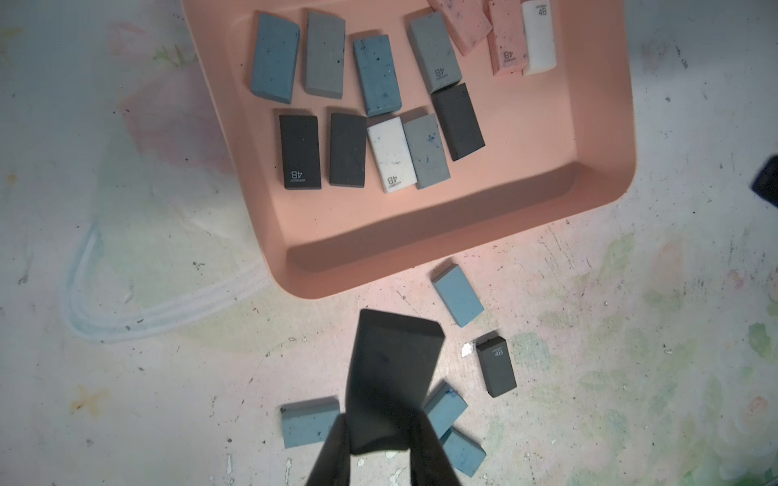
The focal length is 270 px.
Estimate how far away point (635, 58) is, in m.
0.234
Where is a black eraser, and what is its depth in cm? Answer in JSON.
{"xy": [492, 350], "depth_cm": 23.6}
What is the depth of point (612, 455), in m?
0.289
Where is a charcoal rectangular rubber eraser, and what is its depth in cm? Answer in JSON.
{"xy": [298, 125], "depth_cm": 18.2}
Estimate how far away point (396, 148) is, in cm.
19.3
